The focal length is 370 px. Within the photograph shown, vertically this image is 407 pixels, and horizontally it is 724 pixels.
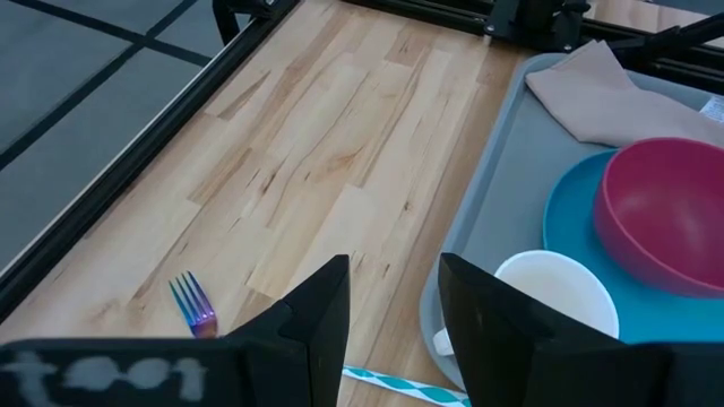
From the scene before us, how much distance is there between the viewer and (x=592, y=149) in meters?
0.43

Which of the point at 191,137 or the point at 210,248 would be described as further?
the point at 191,137

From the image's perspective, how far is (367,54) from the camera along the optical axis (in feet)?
1.74

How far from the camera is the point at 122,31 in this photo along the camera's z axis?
6.294ft

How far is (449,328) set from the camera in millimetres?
96

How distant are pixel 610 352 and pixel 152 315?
1.261ft

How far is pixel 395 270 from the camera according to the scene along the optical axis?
14.24 inches

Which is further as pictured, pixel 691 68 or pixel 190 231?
pixel 691 68

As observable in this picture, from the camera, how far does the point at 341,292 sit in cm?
8.3

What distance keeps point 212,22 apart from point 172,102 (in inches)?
70.95

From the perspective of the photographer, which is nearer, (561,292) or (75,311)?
(561,292)

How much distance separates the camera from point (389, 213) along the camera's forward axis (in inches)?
15.55

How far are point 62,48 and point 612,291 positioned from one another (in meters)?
2.50

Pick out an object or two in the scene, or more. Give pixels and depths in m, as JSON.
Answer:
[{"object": "fork", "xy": [195, 305], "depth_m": 0.341}]

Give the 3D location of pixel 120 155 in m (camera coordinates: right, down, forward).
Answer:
(-0.284, -0.060, 0.422)

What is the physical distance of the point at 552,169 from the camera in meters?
0.42

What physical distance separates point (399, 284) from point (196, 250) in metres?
0.21

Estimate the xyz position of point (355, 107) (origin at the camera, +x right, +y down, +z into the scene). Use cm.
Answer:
(-1.1, -12.9, 47.5)
